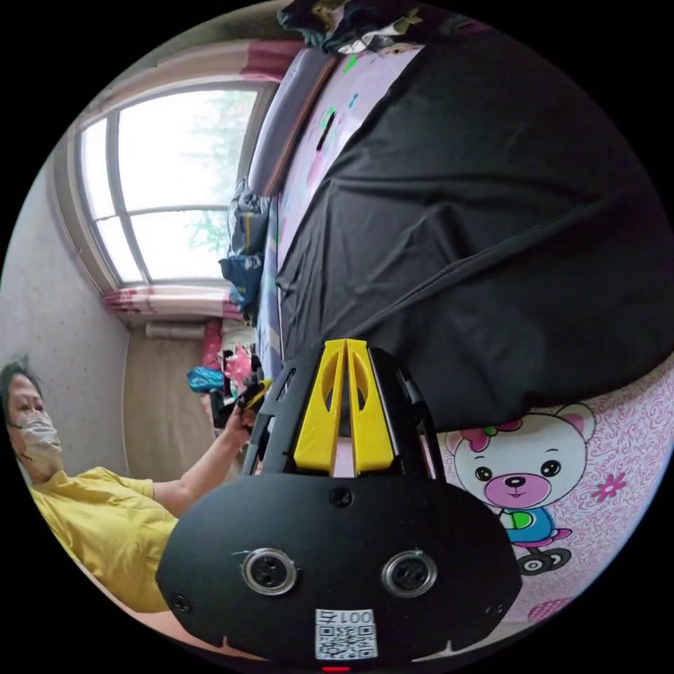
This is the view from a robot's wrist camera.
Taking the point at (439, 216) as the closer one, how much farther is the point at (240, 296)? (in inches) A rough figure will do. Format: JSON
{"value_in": 42}
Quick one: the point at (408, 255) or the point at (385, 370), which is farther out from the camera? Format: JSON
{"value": "point at (408, 255)"}
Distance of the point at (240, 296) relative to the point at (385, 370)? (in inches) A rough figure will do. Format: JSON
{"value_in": 53}
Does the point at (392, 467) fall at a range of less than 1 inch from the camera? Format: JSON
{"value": false}
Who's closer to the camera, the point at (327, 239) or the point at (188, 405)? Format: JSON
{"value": "point at (327, 239)"}
